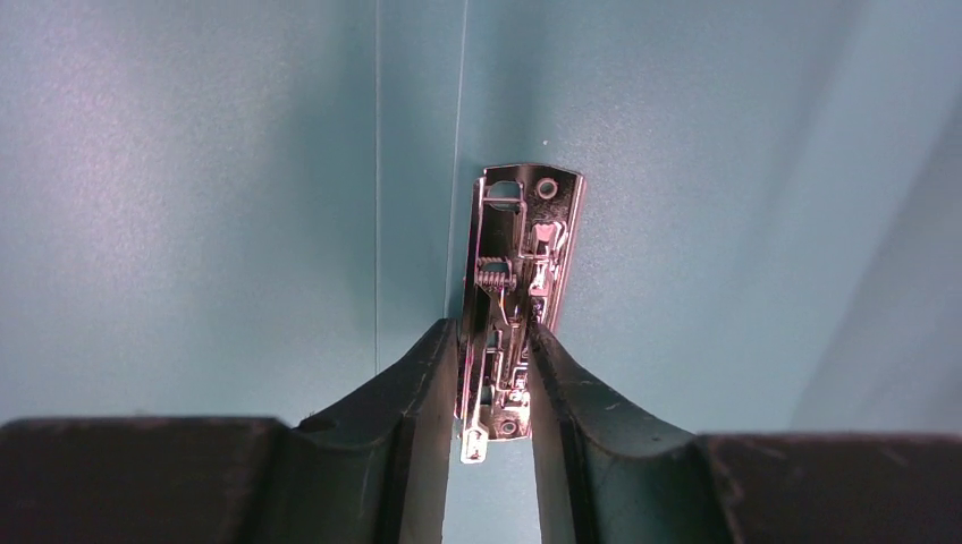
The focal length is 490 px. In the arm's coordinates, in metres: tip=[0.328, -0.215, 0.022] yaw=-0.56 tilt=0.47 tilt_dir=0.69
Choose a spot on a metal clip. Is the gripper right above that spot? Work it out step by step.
Metal clip: pixel (525, 204)
Going straight down, the gripper lands at: (487, 330)
Offset right in the picture ~ 0.011 m
Offset up in the picture ~ 0.040 m
Picture right, in the arm's axes = (cos(yaw), sin(yaw)) = (cos(-0.56), sin(-0.56)) = (0.847, -0.531)
Picture up, in the arm's axes = (-sin(yaw), cos(yaw)) = (0.531, 0.847)
Move = offset right * picture right + offset up * picture up = 0.011 * (0.847, -0.531) + 0.040 * (0.531, 0.847) = (0.031, 0.028) m
New position = tip + move = (0.328, -0.215) + (0.031, 0.028) = (0.359, -0.187) m
Length of the move = sqrt(0.031**2 + 0.028**2) = 0.042 m
Lined up (within 0.02 m)? 0.042 >= 0.02, so no
